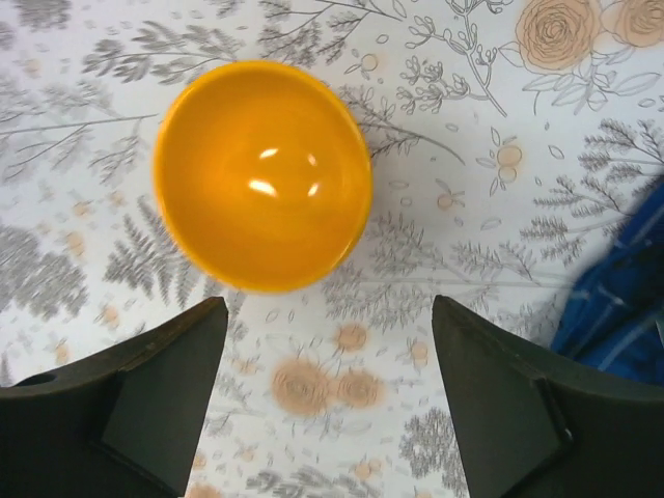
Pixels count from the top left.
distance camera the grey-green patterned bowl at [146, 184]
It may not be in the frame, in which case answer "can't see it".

can't see it

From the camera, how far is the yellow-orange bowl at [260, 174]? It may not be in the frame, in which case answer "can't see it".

about 23.8 centimetres

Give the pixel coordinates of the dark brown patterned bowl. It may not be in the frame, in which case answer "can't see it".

can't see it

